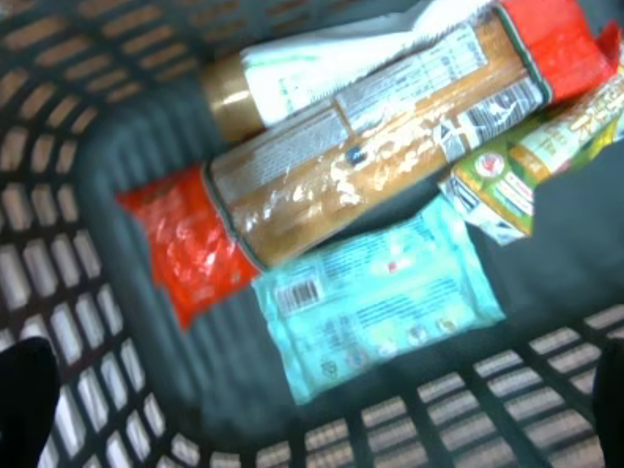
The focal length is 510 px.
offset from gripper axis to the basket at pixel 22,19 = left by 11.0 cm, up by 4.4 cm
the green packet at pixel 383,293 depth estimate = 31.7 cm
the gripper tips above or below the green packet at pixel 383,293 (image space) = below
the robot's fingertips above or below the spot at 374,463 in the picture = above
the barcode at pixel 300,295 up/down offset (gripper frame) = down by 13.1 cm
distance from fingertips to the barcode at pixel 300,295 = 23.0 cm
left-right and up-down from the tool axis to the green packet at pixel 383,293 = right by 4.1 cm, down by 12.7 cm
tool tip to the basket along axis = 12.7 cm
